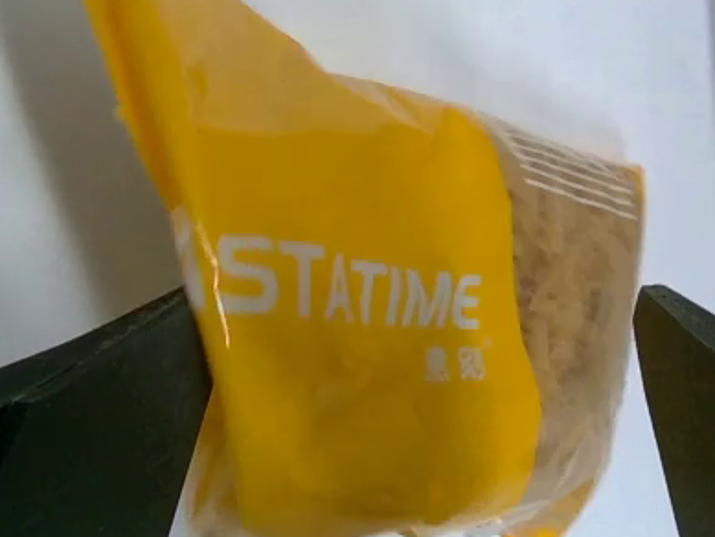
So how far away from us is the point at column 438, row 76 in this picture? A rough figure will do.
Approx. 28 cm
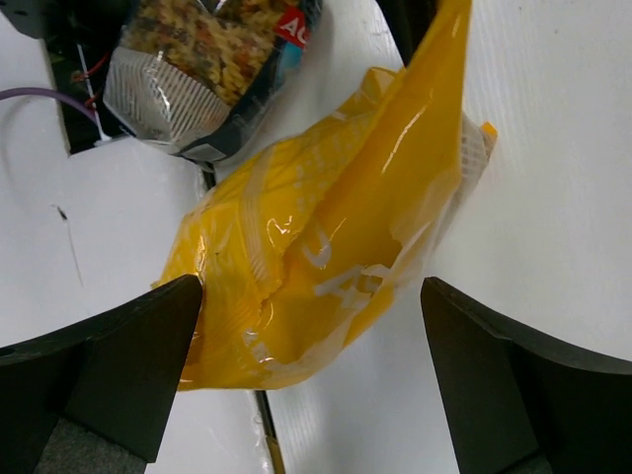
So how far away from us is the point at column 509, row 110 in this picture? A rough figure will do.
Approx. 30 cm
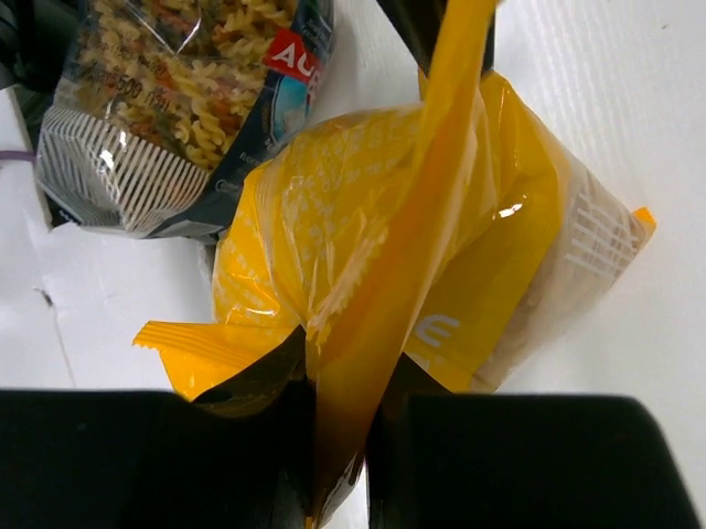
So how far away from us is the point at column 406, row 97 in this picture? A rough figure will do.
Approx. 26 cm
